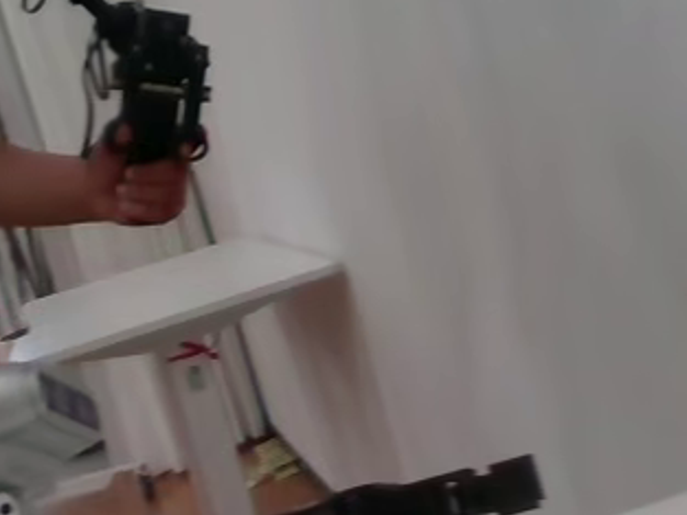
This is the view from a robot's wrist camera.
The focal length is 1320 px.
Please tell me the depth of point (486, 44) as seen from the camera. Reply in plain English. 1.27 m or so.
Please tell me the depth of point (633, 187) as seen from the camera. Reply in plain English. 1.06 m or so.
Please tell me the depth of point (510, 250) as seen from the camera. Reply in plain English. 1.37 m or so.
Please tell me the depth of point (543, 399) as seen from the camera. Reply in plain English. 1.41 m or so.
